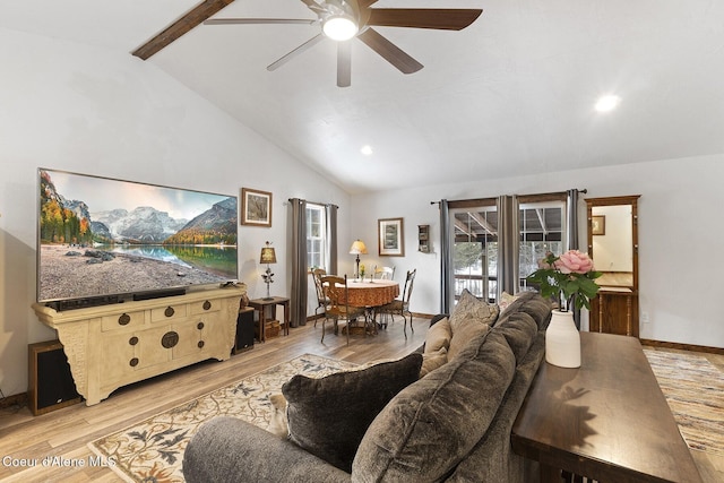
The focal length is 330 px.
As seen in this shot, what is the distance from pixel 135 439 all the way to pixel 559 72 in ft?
14.7

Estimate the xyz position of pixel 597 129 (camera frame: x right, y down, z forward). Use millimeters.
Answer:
(2707, -1285, 3762)

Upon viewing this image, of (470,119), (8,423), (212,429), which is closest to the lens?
(212,429)

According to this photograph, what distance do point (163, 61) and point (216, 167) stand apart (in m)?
1.24

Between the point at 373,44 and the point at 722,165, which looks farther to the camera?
the point at 722,165

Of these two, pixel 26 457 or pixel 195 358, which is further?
pixel 195 358

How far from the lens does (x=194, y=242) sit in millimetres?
3629

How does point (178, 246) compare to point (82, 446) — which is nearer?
point (82, 446)

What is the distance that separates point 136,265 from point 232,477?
2753 mm

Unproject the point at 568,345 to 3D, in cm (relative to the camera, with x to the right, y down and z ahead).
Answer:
(99, 50, 157)

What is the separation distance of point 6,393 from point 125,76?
10.1ft

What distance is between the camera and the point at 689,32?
250 centimetres

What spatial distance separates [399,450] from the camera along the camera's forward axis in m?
0.74

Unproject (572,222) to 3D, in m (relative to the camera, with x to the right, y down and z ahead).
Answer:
(2.92, -0.27, 4.54)

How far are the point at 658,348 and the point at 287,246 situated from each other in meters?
5.24

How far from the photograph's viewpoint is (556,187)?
189 inches

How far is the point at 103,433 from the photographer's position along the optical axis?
231cm

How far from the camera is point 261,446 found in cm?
111

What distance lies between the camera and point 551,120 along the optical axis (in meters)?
3.68

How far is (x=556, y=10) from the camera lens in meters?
2.41

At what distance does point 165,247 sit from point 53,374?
4.40 ft

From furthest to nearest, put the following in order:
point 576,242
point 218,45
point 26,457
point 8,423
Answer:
point 576,242, point 218,45, point 8,423, point 26,457

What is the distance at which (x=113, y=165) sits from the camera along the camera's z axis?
3316 millimetres
